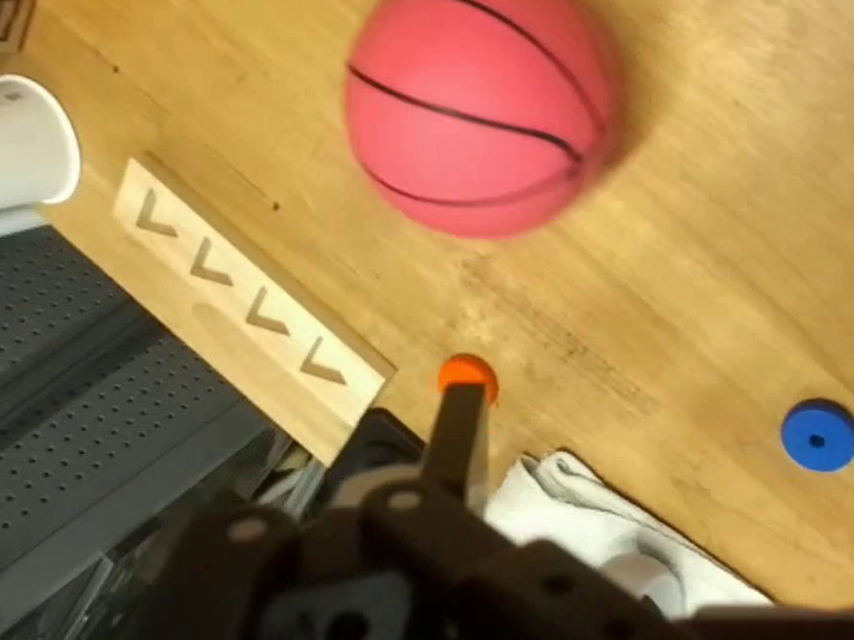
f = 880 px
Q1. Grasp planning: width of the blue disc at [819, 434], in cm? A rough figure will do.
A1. 4cm

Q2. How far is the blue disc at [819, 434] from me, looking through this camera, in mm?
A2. 441mm

